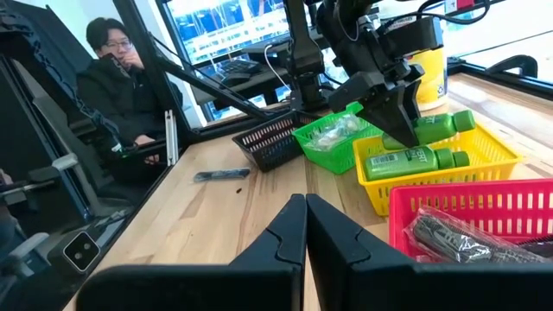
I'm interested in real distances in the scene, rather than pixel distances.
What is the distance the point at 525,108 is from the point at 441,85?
13.6 cm

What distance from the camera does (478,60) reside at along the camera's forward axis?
0.663 meters

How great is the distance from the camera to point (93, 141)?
2.603 ft

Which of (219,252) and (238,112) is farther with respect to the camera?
(238,112)

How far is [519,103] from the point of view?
0.474 m

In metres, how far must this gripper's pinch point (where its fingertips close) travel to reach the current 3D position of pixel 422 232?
0.187

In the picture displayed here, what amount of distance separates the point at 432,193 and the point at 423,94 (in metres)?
0.340

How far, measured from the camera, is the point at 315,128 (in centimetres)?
49.8

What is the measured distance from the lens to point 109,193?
149.6 cm

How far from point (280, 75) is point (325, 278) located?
1001 millimetres

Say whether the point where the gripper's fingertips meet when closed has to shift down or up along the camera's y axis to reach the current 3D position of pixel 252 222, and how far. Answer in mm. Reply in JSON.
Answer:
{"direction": "down", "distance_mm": 74}

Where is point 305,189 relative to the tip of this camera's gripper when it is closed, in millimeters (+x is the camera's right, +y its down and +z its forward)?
(25, 32, 321)

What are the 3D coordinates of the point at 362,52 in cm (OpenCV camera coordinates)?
(8.6, -11.1, 30.0)

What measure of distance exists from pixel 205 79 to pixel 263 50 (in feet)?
1.686

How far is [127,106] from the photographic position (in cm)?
143.8

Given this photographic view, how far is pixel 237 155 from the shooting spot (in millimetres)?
625

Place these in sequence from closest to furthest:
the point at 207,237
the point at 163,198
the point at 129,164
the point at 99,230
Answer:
the point at 207,237
the point at 99,230
the point at 163,198
the point at 129,164

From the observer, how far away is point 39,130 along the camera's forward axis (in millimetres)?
2215

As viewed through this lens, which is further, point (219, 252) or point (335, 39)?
point (219, 252)

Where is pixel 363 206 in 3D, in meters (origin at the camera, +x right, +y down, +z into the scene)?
(0.103, 0.065, 0.360)

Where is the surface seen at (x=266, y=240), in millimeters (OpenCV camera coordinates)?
(-4, 20, 68)

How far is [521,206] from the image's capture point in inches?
9.53

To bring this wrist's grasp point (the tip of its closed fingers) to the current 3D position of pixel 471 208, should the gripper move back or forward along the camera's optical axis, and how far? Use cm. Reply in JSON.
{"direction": "forward", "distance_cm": 14.6}

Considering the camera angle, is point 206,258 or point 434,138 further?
point 206,258

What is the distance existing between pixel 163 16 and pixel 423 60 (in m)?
3.392

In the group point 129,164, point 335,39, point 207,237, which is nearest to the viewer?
point 335,39

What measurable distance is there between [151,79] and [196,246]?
0.505m
